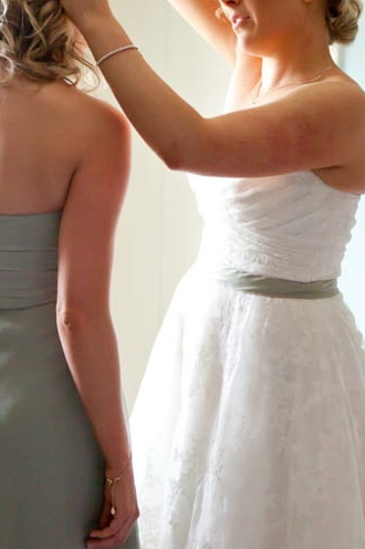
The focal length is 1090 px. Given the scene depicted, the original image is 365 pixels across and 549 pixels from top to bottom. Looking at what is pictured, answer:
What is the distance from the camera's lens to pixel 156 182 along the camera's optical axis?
420 cm

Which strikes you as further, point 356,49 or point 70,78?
point 356,49

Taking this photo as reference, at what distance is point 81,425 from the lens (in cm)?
174

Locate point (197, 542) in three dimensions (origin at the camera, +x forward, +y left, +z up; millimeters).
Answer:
(1937, -26, -475)

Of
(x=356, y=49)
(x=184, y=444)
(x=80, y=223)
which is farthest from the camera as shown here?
(x=356, y=49)

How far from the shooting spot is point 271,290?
1.97m

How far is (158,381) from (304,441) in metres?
0.35

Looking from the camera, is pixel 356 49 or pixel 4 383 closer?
pixel 4 383

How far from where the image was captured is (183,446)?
6.46ft

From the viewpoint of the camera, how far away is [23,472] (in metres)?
1.70

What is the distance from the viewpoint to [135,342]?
169 inches

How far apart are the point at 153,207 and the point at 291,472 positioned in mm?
2379

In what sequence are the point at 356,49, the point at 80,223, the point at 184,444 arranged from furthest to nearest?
the point at 356,49
the point at 184,444
the point at 80,223

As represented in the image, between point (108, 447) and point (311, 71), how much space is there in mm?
785

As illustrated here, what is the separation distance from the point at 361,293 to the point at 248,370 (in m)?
2.02

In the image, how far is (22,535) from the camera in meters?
1.71

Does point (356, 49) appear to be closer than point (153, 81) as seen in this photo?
No

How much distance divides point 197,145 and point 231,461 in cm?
58

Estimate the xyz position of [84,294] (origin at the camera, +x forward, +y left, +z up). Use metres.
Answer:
(1.65, 0.15, -0.03)

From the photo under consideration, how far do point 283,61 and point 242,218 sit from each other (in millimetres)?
314

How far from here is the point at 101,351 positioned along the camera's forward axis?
66.5 inches

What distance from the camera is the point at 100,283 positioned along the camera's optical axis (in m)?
1.67

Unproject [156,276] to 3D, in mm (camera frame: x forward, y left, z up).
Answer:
(4241, 101, -6)
